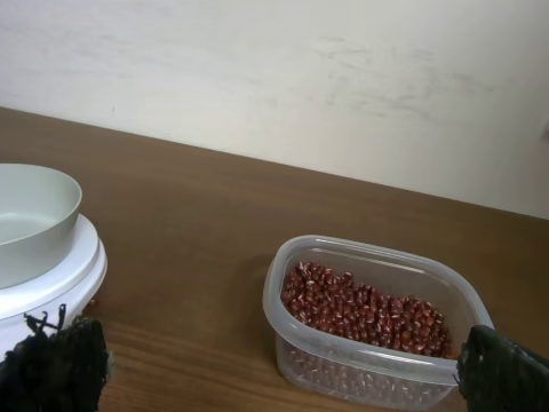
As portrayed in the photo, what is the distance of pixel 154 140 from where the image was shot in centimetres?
63.5

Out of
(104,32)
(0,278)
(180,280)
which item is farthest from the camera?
(104,32)

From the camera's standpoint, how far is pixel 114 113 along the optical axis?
63.9cm

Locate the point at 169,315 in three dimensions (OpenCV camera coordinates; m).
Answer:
(-0.087, 0.092, 0.314)

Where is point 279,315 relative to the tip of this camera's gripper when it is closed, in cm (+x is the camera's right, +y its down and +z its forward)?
(0.0, 3.4, 14.0)

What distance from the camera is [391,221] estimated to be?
51.7 cm

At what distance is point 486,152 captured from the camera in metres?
0.572

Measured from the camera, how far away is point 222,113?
609mm

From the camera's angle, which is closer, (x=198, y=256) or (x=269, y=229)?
(x=198, y=256)

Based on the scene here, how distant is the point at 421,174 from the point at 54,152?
0.564m

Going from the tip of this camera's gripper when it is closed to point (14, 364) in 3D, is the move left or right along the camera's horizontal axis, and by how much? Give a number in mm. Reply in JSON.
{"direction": "left", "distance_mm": 51}

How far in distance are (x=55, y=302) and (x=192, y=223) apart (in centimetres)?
18.0

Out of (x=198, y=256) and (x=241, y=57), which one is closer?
(x=198, y=256)

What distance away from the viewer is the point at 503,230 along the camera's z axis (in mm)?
547

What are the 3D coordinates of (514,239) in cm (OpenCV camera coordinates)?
(35.1, 5.0, 52.7)

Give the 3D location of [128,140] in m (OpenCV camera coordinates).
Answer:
(-0.239, -0.108, 0.618)

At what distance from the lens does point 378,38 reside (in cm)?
52.1

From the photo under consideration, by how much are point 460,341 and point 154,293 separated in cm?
25.4

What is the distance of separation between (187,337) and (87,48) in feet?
1.681

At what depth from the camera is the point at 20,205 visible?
32.6 centimetres

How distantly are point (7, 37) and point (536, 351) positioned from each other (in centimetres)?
83.3

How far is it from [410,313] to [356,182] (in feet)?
1.126

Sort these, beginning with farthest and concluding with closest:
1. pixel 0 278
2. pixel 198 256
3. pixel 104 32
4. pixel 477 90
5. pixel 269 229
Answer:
pixel 104 32 > pixel 477 90 > pixel 269 229 > pixel 198 256 > pixel 0 278

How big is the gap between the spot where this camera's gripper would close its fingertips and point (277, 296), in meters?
0.155

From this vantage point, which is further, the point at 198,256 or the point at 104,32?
the point at 104,32

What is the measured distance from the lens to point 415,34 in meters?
0.511

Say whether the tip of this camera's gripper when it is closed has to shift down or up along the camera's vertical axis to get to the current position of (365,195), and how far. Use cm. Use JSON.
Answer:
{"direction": "up", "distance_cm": 5.2}
